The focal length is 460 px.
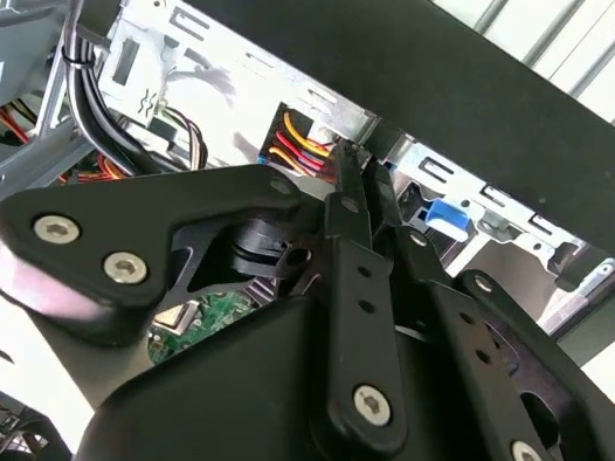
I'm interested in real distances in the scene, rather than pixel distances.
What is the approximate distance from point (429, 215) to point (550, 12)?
199mm

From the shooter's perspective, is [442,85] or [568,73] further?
[568,73]

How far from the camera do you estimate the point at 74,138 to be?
0.899 feet

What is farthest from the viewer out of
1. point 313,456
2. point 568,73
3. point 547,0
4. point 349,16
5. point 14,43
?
point 568,73

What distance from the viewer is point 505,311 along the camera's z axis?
0.363 feet

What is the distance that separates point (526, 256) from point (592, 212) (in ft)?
0.281

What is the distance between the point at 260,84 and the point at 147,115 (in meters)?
0.148

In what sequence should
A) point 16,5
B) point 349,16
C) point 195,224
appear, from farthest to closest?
point 16,5
point 349,16
point 195,224

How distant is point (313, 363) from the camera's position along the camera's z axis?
2.94 inches

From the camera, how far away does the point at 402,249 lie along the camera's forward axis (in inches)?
4.75

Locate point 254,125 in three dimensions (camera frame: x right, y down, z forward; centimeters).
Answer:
(-3.8, -7.5, 33.0)

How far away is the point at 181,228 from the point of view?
8.8cm

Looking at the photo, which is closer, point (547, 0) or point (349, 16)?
point (349, 16)

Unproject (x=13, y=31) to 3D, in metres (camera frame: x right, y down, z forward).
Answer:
(-0.155, -0.105, 0.241)

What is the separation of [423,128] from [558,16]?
0.210 m

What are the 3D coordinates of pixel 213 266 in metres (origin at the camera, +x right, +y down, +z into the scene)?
(-0.022, 0.008, 0.109)

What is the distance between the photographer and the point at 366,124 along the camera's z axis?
149mm

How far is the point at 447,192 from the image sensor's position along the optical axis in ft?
0.523

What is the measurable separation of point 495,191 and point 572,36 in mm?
200

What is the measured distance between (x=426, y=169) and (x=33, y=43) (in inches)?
9.66

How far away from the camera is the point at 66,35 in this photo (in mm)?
172

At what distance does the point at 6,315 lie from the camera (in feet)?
0.233
